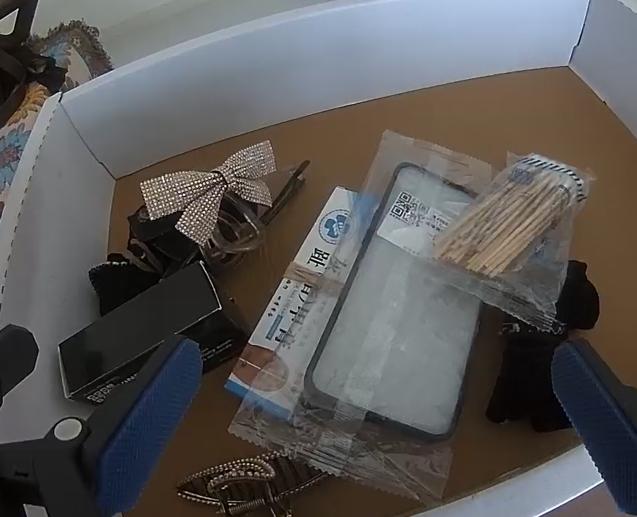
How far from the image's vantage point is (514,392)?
0.607 ft

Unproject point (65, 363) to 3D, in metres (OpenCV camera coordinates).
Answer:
(-0.138, 0.059, 0.193)

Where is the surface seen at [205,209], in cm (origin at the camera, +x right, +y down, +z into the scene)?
(-6.0, -2.5, 21.6)

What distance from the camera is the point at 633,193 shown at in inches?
9.64

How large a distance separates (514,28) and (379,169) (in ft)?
0.604

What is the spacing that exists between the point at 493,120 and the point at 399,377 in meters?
0.228

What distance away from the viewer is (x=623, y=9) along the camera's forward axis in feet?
0.738

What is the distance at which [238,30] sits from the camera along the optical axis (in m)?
0.258

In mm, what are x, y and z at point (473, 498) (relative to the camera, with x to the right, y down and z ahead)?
(42, 72, 102)

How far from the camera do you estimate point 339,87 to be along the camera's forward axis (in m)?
0.313

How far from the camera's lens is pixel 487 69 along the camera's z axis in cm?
32.0

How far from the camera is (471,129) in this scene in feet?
0.981

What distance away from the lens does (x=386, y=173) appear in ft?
0.843

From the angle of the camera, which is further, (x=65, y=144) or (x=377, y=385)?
(x=65, y=144)

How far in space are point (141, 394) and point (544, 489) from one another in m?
0.112

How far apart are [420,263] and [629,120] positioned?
9.71 inches

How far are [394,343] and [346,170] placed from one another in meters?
0.151

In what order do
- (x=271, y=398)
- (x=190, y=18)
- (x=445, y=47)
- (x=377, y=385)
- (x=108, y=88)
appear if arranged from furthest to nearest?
(x=190, y=18), (x=445, y=47), (x=108, y=88), (x=271, y=398), (x=377, y=385)

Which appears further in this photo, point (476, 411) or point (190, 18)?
point (190, 18)

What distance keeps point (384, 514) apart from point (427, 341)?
0.095m

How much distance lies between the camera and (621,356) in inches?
7.68

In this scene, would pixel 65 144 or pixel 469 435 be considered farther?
pixel 65 144

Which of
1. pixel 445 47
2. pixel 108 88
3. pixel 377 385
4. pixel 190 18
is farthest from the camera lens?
pixel 190 18
